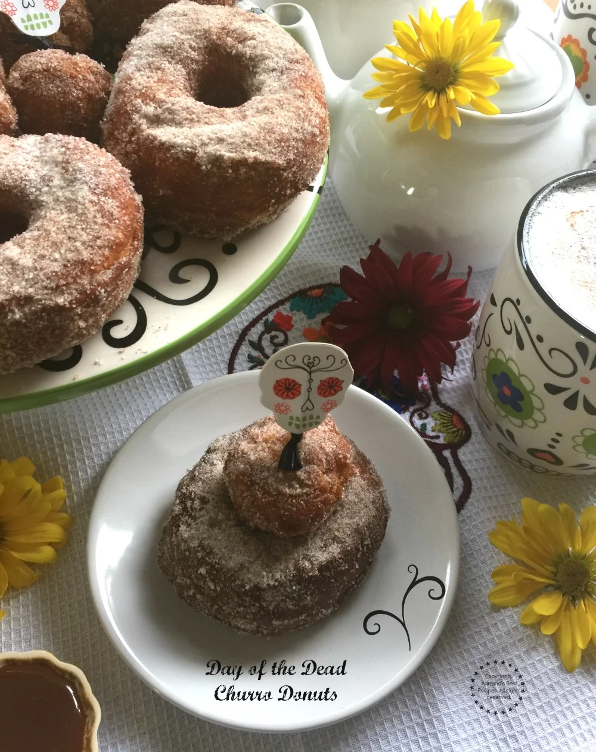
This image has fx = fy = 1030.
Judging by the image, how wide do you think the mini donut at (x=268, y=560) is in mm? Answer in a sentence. It's about 88 millimeters across.
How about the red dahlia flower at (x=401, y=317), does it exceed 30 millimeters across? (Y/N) Y
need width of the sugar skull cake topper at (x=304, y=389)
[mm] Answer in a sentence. I'd put it at 31 millimeters.
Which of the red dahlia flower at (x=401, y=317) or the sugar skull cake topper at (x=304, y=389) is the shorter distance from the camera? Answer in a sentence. That would be the sugar skull cake topper.
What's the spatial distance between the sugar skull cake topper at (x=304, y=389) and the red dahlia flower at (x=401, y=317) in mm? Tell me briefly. ~114 millimeters
